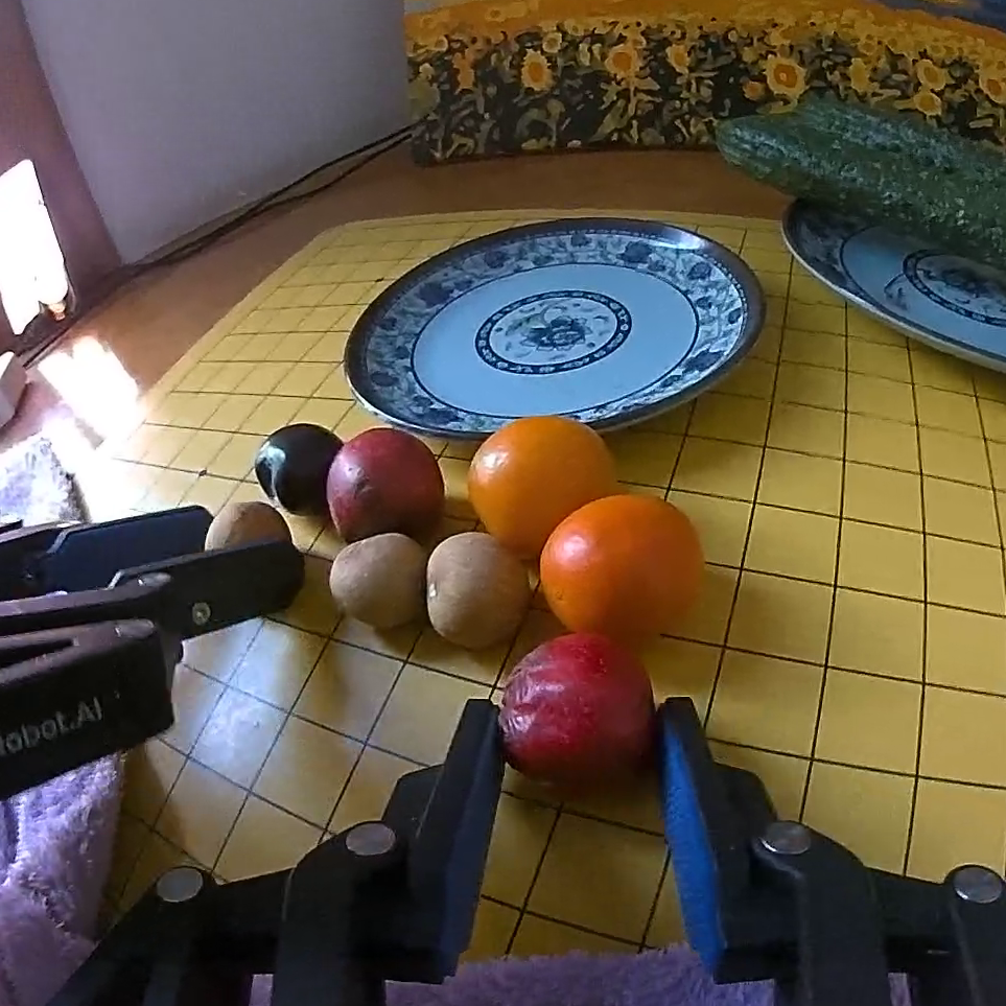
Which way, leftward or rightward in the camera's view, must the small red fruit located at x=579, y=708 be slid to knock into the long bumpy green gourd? Rightward.
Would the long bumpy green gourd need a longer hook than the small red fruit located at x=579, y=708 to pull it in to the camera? Yes.
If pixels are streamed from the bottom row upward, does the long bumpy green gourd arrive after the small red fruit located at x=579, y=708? Yes.
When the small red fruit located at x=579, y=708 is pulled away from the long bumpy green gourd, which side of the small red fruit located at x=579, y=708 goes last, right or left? Right.
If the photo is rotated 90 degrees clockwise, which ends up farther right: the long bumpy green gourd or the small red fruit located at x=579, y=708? The long bumpy green gourd.
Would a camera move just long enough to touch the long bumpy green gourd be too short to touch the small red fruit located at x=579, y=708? No.
